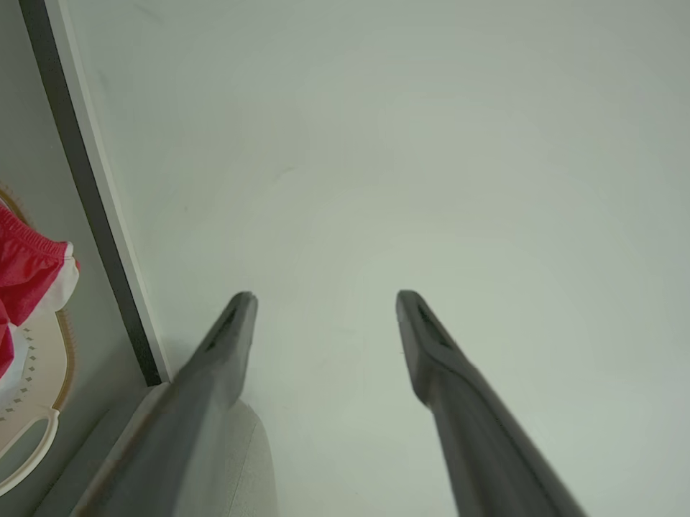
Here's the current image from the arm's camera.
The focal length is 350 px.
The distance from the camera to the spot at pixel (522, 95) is 50.4 cm.
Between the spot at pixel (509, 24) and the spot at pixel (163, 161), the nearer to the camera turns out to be the spot at pixel (509, 24).
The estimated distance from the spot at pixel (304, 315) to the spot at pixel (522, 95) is 51.3 cm.
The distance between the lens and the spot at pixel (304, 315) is 70.7 cm.
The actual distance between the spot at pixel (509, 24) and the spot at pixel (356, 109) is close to 21.7 cm.
